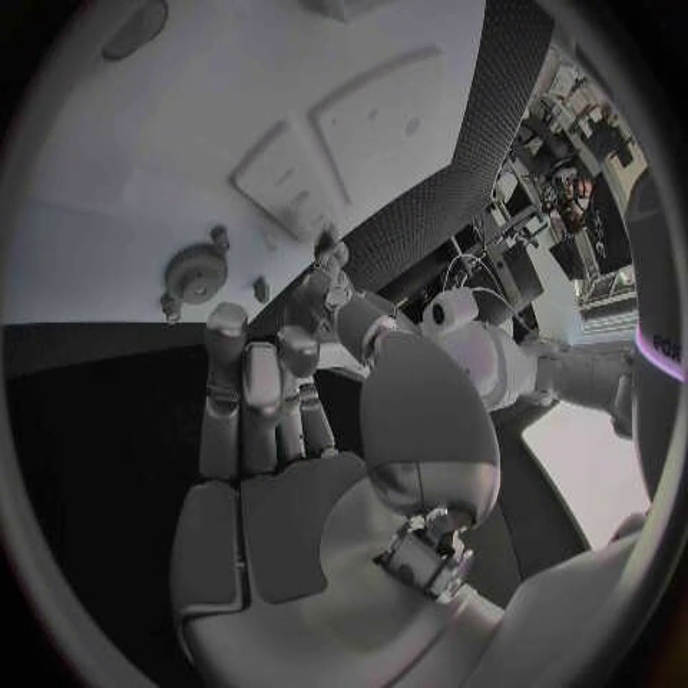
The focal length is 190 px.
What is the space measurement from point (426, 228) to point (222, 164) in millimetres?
418

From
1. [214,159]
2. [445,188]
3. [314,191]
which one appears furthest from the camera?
[445,188]

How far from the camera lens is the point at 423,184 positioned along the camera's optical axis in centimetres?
22.8

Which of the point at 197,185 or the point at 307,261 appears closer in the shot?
the point at 197,185

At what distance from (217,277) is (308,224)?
10.3cm

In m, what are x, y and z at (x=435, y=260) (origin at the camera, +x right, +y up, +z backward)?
(0.655, 0.451, -1.170)

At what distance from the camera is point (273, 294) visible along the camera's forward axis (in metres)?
0.286

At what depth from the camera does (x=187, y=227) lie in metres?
0.111

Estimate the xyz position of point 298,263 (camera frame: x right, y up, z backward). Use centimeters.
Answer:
(-5.5, 8.8, -25.4)

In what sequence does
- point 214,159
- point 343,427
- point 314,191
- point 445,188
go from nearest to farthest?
point 214,159 → point 314,191 → point 445,188 → point 343,427

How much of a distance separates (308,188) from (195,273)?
4.53 inches

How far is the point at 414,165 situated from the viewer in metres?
0.182

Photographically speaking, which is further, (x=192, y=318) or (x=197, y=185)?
(x=192, y=318)

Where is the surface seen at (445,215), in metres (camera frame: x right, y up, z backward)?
(0.243, 0.233, -0.365)

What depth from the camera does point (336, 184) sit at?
0.160 meters

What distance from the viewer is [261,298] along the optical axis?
229mm

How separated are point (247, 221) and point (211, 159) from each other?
63mm

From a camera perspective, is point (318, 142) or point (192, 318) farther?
point (192, 318)

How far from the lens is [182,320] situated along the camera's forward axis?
194 mm

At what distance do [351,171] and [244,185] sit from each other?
9.9 cm

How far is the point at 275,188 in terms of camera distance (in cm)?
12.8

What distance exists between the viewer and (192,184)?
88 millimetres

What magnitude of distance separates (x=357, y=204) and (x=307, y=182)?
0.276ft
